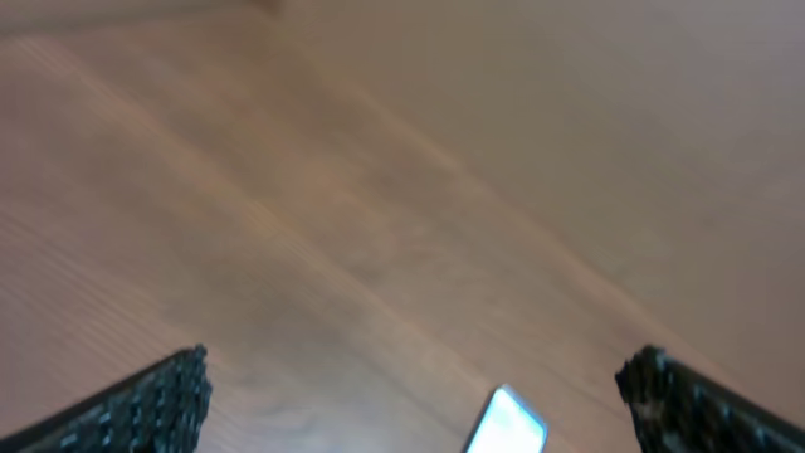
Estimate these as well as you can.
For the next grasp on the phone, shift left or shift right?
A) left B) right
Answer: B)
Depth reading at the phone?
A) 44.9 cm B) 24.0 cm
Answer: A)
